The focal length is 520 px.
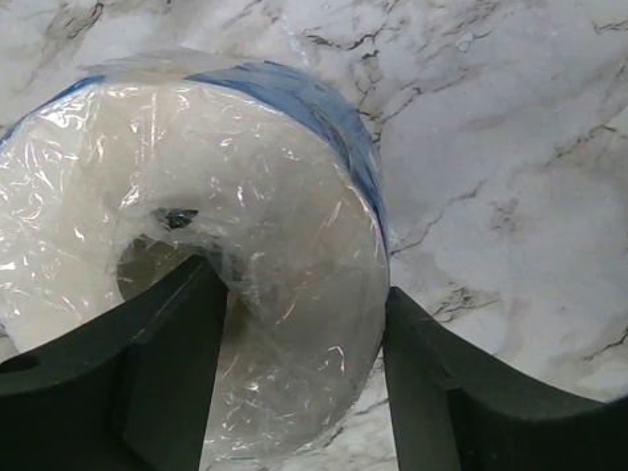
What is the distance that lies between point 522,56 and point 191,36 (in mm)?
134

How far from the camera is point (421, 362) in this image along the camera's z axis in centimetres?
9.0

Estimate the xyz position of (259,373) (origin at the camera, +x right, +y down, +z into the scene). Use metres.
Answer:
(-0.014, 0.037, 0.138)

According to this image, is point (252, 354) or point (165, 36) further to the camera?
point (165, 36)

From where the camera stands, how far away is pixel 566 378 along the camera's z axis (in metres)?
0.245

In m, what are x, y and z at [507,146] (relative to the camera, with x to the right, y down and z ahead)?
(0.081, -0.037, 0.215)

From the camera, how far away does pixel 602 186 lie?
0.216m

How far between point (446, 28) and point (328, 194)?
0.120 m

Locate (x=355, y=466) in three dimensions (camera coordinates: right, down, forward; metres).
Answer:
(0.022, 0.122, 0.273)

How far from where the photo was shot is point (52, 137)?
0.400 ft

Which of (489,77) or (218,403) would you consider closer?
(218,403)

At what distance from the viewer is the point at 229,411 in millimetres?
142

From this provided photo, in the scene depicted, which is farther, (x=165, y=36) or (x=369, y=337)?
(x=165, y=36)

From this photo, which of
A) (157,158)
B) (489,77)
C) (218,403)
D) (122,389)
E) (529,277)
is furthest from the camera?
(529,277)

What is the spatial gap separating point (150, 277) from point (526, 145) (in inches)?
6.29

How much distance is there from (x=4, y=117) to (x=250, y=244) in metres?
0.174

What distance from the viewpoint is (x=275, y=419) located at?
140 millimetres

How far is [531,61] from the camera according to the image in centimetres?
20.4

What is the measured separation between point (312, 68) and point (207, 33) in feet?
0.150

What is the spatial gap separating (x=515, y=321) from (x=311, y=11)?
164mm

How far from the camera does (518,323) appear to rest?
0.239 m

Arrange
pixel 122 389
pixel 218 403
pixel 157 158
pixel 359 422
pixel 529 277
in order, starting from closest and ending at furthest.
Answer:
1. pixel 122 389
2. pixel 157 158
3. pixel 218 403
4. pixel 529 277
5. pixel 359 422

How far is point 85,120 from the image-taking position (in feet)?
0.395
